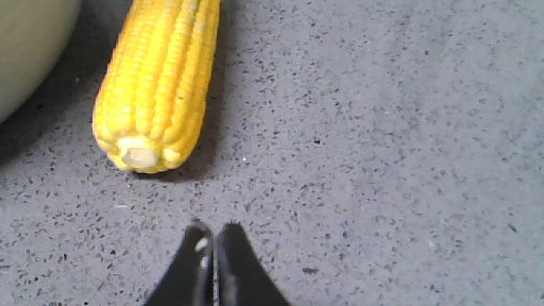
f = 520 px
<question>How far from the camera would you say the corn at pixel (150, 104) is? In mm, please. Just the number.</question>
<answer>217</answer>
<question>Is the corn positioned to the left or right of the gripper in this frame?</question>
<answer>left</answer>
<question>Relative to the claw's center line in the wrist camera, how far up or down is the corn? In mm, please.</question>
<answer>1 up</answer>
